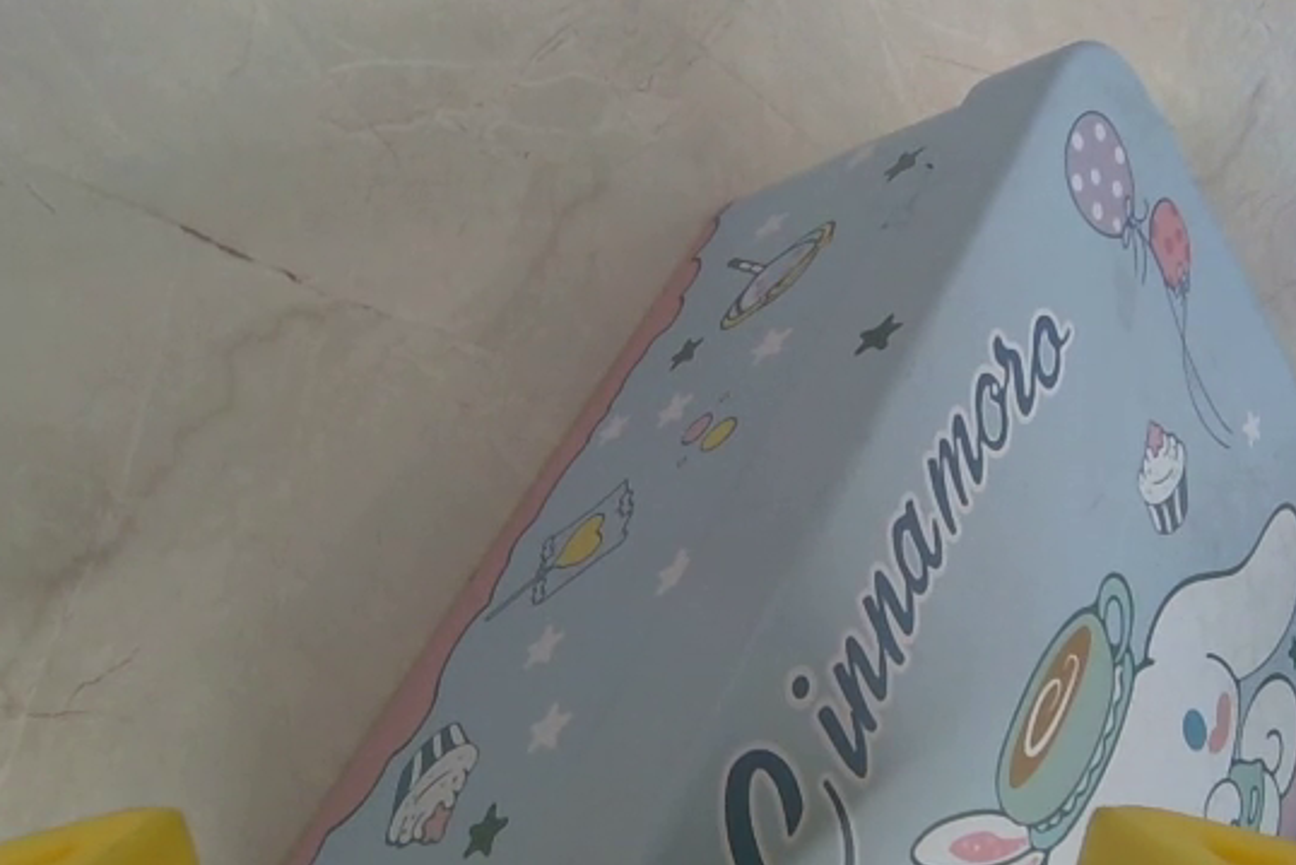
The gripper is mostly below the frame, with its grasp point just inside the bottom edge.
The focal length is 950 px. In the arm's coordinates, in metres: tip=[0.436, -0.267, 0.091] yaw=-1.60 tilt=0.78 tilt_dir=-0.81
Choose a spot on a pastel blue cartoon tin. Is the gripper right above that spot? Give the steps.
Pastel blue cartoon tin: at (837, 644)
Spot straight below the gripper: (637, 859)
Error right in the picture ≈ 0.017 m
Error up in the picture ≈ 0.021 m
Picture right, in the arm's axes = (cos(yaw), sin(yaw)) = (cos(-1.60), sin(-1.60)) = (-0.029, -1.000)
Picture up, in the arm's axes = (-sin(yaw), cos(yaw)) = (1.000, -0.029)
Move = error right * picture right + error up * picture up = 0.017 * (-0.029, -1.000) + 0.021 * (1.000, -0.029) = (0.021, -0.018) m
Target = tip + move = (0.436, -0.267) + (0.021, -0.018) = (0.457, -0.285) m
Length of the move = sqrt(0.021^2 + (-0.018)^2) = 0.028 m
Lined up (within 0.02 m)? 0.028 >= 0.02, so no
